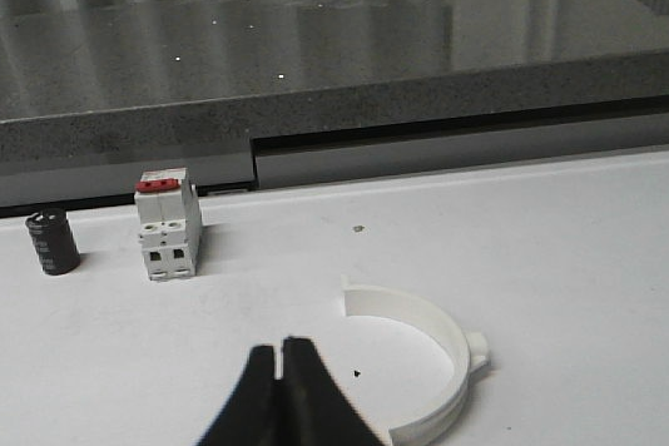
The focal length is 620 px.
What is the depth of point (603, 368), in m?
0.346
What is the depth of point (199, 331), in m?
0.414
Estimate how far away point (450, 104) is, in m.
0.528
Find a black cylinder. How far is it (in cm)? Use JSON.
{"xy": [48, 226], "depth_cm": 47.6}
